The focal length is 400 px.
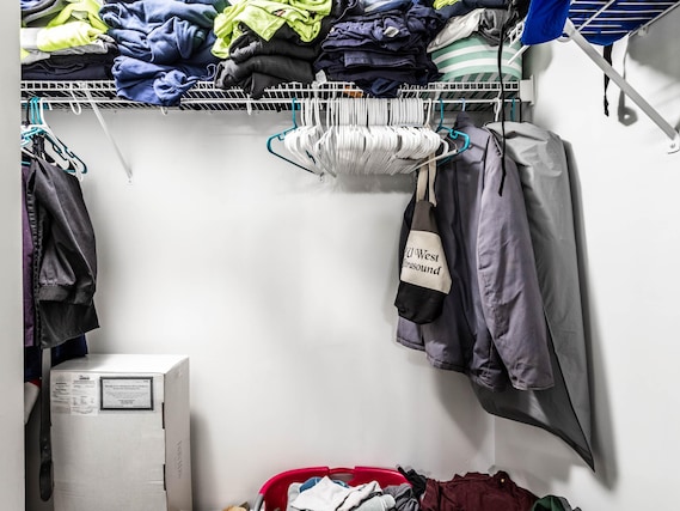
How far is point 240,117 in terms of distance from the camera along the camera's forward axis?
1606mm

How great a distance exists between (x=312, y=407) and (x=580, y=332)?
101 centimetres

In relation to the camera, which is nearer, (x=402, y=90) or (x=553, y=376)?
(x=553, y=376)

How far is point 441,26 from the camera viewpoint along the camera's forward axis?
4.20 feet

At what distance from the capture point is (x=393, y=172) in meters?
1.53

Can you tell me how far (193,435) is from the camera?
161 cm

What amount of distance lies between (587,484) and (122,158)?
1.88 meters

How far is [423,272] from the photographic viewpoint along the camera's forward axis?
1302 mm

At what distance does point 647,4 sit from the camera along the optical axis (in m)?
0.76

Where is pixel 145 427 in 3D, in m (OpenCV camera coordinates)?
(-0.62, 0.55, 1.30)

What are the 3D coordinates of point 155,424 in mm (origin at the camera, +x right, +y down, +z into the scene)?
(-591, 541, 1301)

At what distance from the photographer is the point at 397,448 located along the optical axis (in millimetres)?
1605

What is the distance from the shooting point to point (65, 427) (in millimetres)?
1305

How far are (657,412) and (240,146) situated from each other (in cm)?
152

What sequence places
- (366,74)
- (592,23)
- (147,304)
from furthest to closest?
1. (147,304)
2. (366,74)
3. (592,23)

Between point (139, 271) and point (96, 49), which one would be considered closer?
point (96, 49)

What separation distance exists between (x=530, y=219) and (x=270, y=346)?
3.46 ft

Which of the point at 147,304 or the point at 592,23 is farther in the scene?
the point at 147,304

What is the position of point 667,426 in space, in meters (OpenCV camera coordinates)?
(0.68, 0.36, 0.84)

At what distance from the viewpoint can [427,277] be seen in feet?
4.24

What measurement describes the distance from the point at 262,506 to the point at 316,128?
131cm

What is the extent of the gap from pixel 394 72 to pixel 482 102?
365mm

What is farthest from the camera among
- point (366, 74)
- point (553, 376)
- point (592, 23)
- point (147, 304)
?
point (147, 304)
